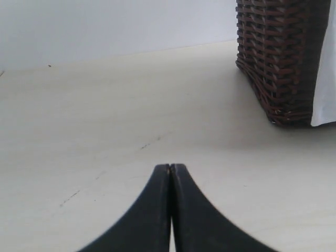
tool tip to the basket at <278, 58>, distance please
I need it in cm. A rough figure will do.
29 cm.
